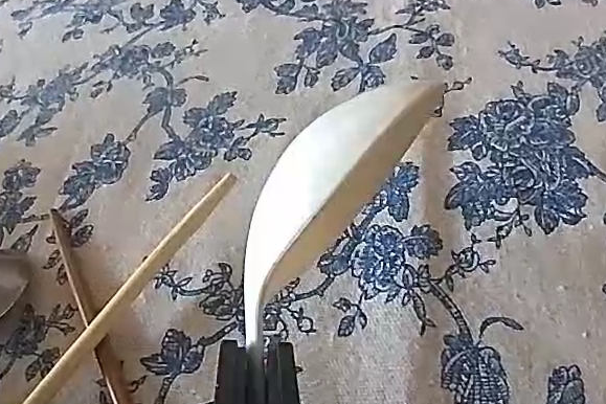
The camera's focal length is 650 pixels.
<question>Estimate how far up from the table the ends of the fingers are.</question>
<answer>roughly 3.3 cm</answer>
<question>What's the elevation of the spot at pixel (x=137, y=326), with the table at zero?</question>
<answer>roughly 0.0 cm</answer>
